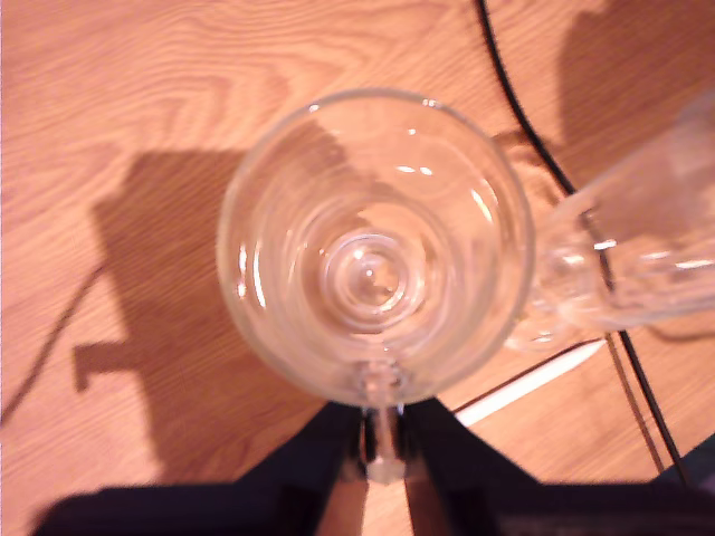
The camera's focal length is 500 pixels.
Input: Estimate how far from the lens the surface at 180,56 is.
Options: 12 cm | 26 cm
Output: 26 cm
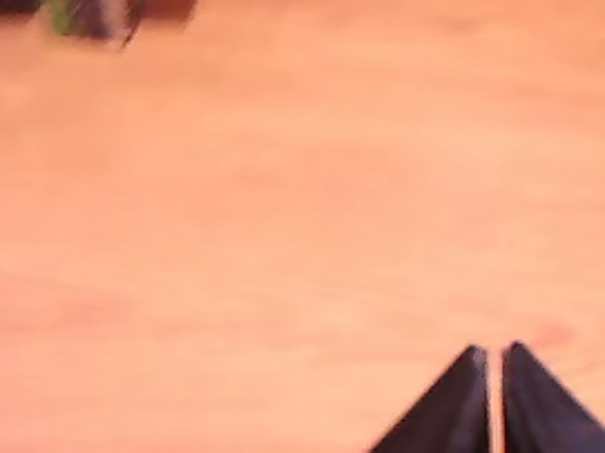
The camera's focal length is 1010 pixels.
Input: Estimate how far from the lens the surface at 94,253 is.
Options: 36 cm | 23 cm
Output: 36 cm
